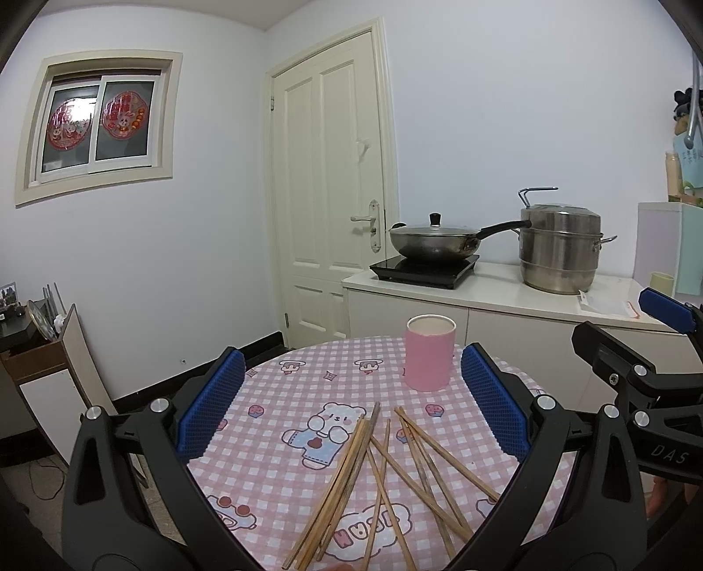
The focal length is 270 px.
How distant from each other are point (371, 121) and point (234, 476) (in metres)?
1.391

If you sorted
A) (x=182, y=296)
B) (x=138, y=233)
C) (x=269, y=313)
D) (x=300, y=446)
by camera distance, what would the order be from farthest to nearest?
(x=269, y=313)
(x=182, y=296)
(x=138, y=233)
(x=300, y=446)

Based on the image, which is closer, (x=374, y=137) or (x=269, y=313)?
(x=374, y=137)

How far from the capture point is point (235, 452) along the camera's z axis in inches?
10.94

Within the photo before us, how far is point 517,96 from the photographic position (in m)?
0.777

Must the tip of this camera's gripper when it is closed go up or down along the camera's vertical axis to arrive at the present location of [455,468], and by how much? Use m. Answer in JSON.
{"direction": "down", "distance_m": 0.201}

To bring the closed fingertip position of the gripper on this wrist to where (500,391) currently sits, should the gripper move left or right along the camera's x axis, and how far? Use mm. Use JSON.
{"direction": "right", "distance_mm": 49}

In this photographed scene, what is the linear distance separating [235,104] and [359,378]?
183.3 centimetres

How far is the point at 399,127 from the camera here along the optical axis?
1120 millimetres

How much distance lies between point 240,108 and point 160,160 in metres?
0.664

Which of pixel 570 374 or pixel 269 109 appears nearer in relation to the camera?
pixel 570 374

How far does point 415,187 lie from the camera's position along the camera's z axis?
115.0 cm

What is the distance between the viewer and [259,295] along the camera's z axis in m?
1.831

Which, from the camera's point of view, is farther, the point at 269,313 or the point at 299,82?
the point at 269,313

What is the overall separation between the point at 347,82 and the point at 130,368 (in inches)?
79.57

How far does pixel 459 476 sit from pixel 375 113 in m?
1.381

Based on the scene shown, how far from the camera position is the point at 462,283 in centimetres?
76.4

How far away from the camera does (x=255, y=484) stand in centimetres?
23.2

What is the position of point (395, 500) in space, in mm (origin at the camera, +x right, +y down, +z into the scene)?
(45, 248, 214)

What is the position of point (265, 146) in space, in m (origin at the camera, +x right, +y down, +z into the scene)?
(-0.609, -0.860, 1.665)

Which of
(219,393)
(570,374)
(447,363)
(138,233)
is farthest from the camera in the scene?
(138,233)

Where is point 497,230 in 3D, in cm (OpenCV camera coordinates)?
(39.3, -11.0, 66.6)

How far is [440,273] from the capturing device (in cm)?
73.4

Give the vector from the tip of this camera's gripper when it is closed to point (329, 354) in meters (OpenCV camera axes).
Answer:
(-0.050, 0.140, 0.419)

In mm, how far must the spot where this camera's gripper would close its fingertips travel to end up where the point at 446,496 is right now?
244

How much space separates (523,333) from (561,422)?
2.012 feet

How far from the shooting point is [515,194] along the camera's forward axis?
901 millimetres
